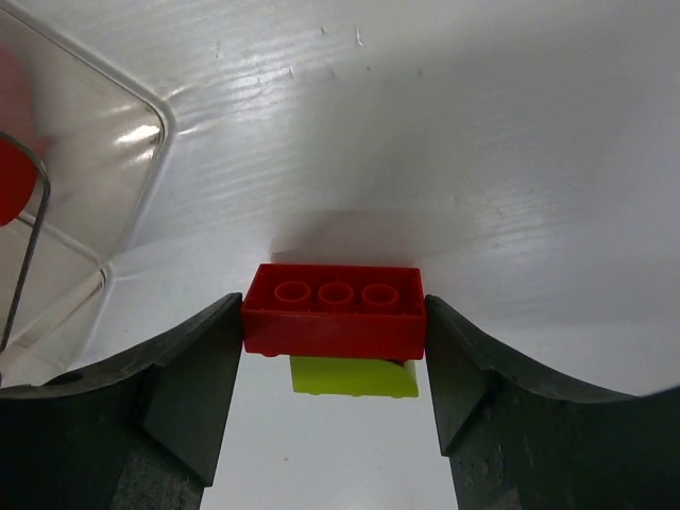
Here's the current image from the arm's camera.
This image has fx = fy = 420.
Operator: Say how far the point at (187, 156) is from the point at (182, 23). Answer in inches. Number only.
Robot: 1.7
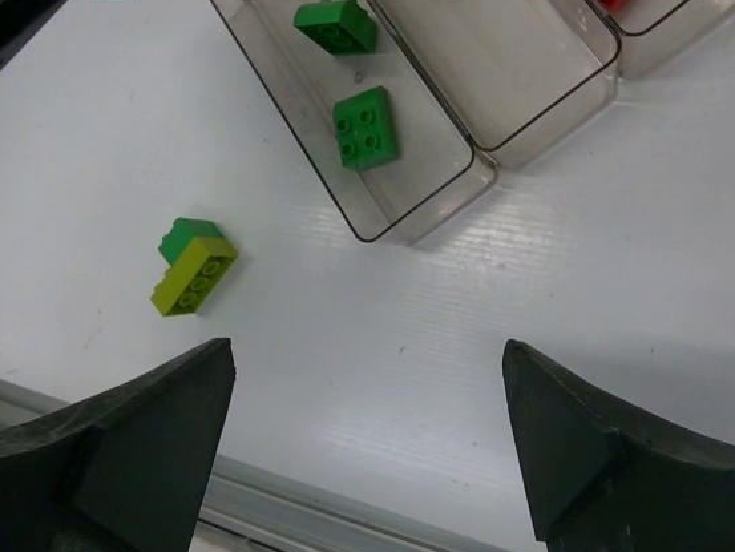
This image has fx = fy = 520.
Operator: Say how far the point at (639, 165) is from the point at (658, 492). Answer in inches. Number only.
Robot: 10.1
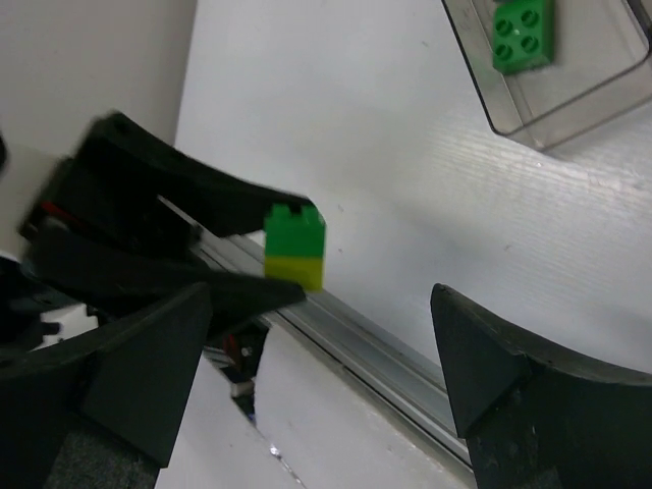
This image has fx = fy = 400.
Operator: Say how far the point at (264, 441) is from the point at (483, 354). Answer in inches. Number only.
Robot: 17.9
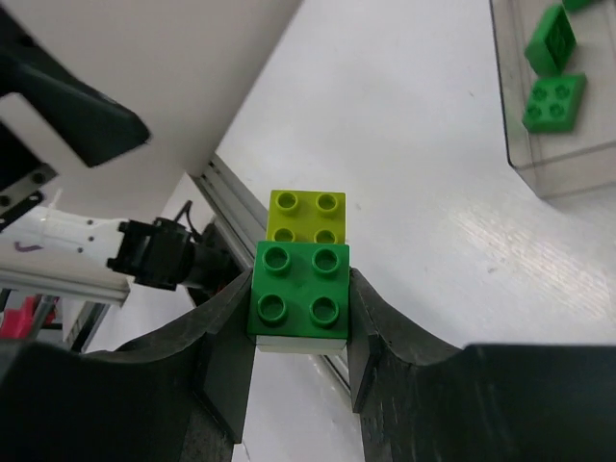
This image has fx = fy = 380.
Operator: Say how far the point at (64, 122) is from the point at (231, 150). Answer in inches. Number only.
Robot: 19.8
